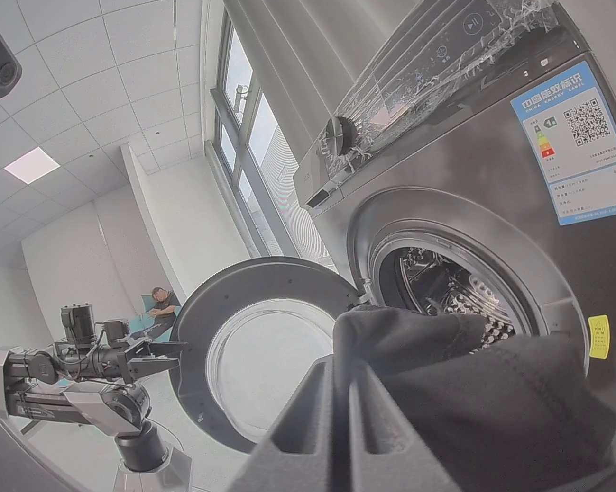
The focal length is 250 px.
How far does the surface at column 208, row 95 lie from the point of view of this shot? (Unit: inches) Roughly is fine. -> 109
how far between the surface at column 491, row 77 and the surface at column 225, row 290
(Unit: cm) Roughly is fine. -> 50
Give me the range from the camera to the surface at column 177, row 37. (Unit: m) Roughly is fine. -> 1.74
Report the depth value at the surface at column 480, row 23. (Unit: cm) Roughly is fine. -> 11
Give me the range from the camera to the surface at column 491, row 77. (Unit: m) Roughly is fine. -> 0.13
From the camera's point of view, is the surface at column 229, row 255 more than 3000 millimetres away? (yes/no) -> yes
